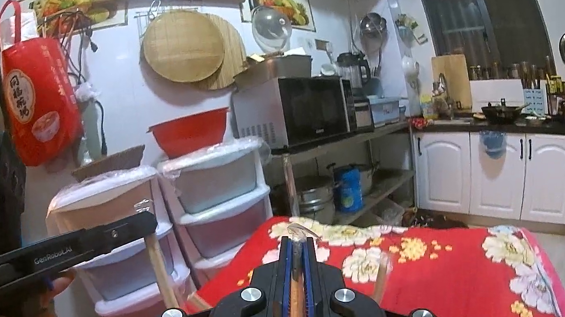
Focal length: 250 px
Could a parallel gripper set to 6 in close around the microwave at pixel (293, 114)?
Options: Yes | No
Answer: No
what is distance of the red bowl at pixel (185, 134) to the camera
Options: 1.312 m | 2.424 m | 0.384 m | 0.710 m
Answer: 0.710 m
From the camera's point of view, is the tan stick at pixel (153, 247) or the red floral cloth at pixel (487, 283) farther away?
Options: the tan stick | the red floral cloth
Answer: the red floral cloth
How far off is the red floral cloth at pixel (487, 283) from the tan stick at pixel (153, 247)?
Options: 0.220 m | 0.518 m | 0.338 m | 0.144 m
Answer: 0.518 m
